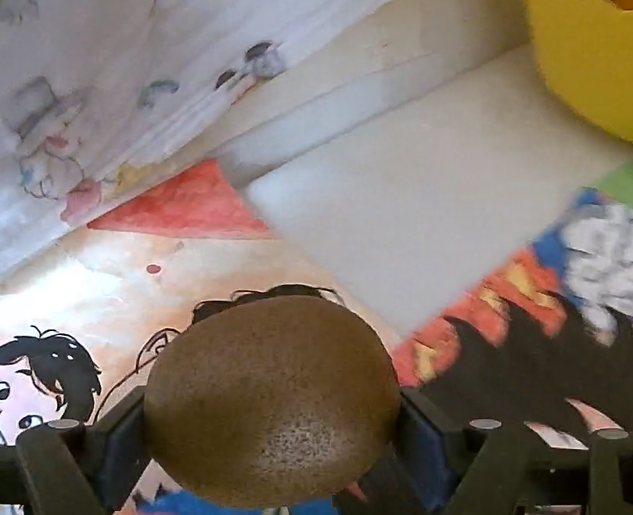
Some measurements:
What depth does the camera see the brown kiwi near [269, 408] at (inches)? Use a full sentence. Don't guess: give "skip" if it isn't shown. The brown kiwi near [269, 408] sits 4.4 in from the camera.
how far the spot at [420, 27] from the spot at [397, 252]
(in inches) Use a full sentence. The distance of the spot at [420, 27] from the spot at [397, 252] is about 5.5 in.
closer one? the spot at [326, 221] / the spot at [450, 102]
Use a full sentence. Of the spot at [326, 221] and the spot at [450, 102], the one in front from the camera's view is the spot at [326, 221].
